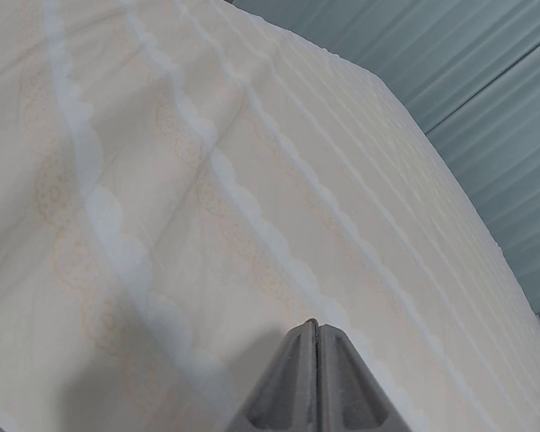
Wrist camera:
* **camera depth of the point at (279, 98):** 26.2 cm
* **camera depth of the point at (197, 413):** 8.7 cm
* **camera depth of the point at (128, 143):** 13.1 cm
